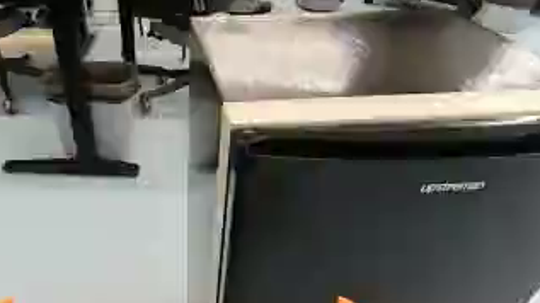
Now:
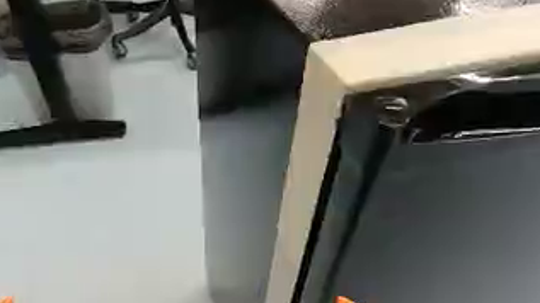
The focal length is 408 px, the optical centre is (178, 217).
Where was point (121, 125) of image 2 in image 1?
[136, 167]
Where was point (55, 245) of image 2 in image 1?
[61, 258]
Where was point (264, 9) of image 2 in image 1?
[211, 83]
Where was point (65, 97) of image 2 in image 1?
[91, 139]
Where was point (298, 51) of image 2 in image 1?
[220, 107]
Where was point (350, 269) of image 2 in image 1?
[240, 240]
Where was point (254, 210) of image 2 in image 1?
[207, 218]
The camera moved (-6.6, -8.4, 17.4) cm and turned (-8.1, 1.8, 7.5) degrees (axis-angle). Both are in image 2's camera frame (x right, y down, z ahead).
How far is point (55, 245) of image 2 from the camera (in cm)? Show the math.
Match in image 1: (61, 258)
Lens distortion: small
With the camera's turn undone = (61, 258) rotated by (8.1, -1.8, -7.5) degrees = (50, 216)
Shift in y = 216 - 245 = -29 px
Pixels from centre = 216 - 217 = -1 px
Depth = (focal length * move down - pixels from centre * move ahead) / shift = (408 * (-8.4) - (-1) * 17.4) / (-29) = (-3427.2 - (-17.4)) / (-29) = -3409.8 / (-29) = 117.6 cm
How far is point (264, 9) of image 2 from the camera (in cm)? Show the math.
Match in image 1: (211, 83)
Lens distortion: small
With the camera's turn undone = (211, 83) rotated by (8.1, -1.8, -7.5) degrees = (177, 13)
Shift in x = 177 - 264 = -87 px
Pixels from centre = 177 - 178 = -1 px
Depth = (focal length * move right - pixels from centre * move ahead) / shift = (408 * (-6.6) - (-1) * 17.4) / (-87) = (-2692.8 - (-17.4)) / (-87) = -2675.4 / (-87) = 30.8 cm
